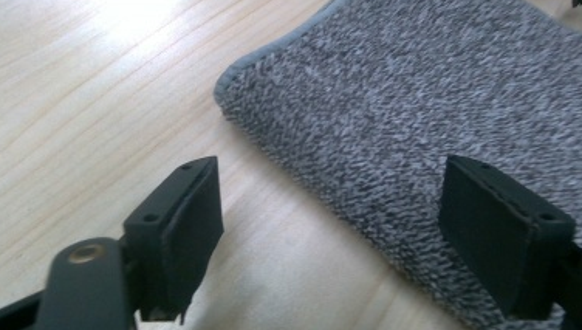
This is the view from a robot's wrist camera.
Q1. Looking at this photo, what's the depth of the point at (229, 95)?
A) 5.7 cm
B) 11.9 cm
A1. B) 11.9 cm

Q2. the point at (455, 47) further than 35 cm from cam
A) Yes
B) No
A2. B) No

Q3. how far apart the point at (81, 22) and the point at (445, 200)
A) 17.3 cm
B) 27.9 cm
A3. A) 17.3 cm

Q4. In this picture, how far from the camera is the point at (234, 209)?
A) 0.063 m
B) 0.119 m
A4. B) 0.119 m

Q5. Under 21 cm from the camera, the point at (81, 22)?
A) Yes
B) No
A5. A) Yes

